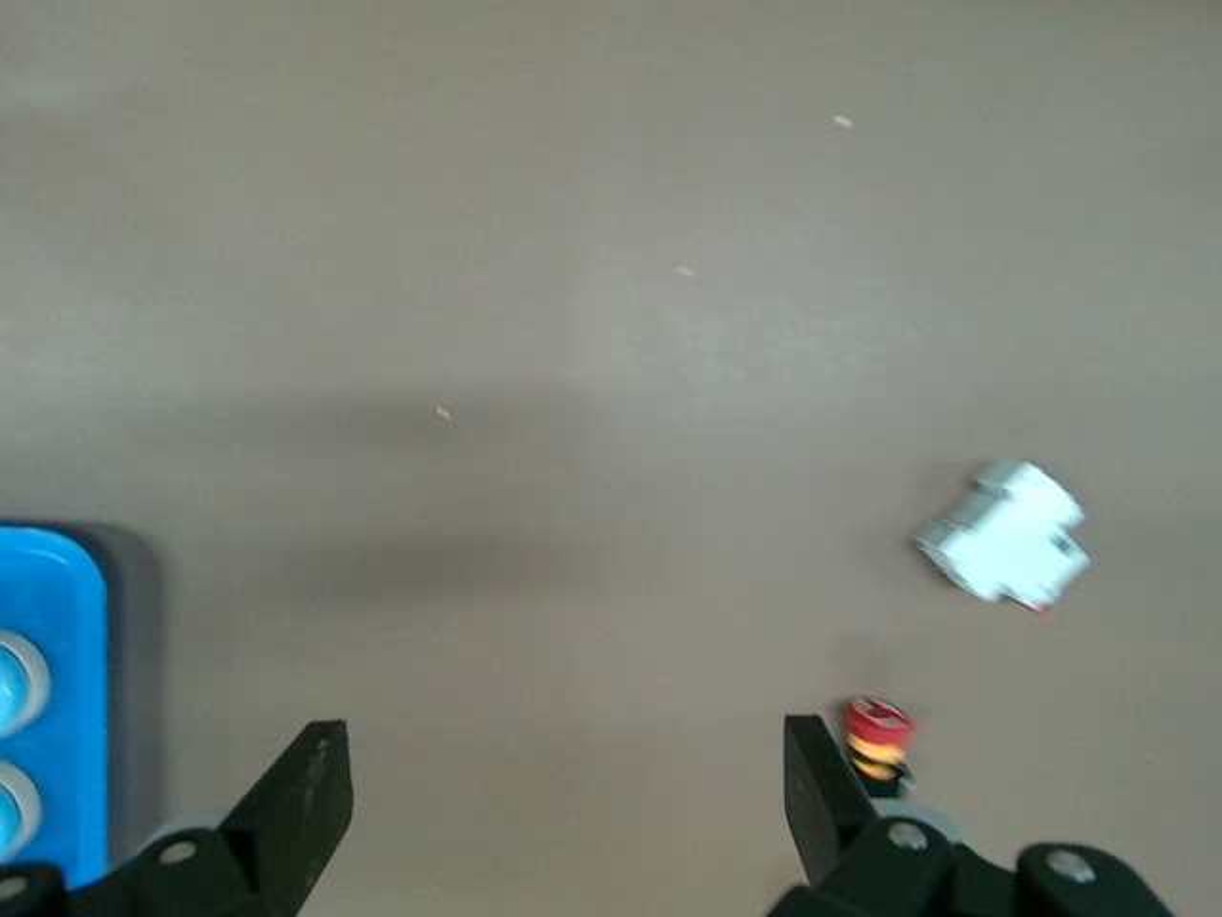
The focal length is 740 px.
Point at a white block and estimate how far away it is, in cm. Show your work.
Pixel: (1001, 533)
Edges: (963, 588), (1066, 491)
Apparent span = sqrt((1066 - 963)**2 + (588 - 491)**2) = 141 px
Real span ~ 8.2 cm
Distance = focal length * real span / apparent span = 740 * 8.2 / 141 = 43.0 cm
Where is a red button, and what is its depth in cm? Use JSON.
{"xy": [877, 730], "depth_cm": 44.8}
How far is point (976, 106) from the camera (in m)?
0.437
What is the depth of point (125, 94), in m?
0.419
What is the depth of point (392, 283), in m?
0.436
